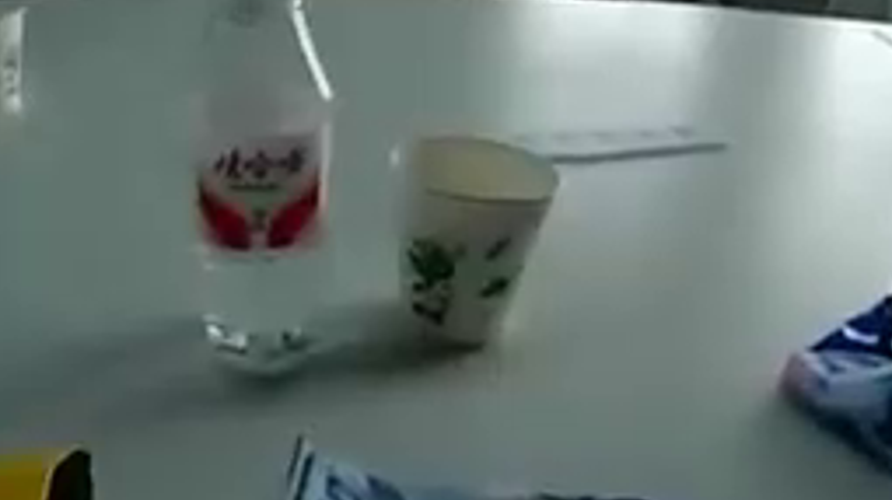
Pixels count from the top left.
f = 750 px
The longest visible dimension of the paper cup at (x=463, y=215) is 90 millimeters.
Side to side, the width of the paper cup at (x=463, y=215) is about 56 millimeters.
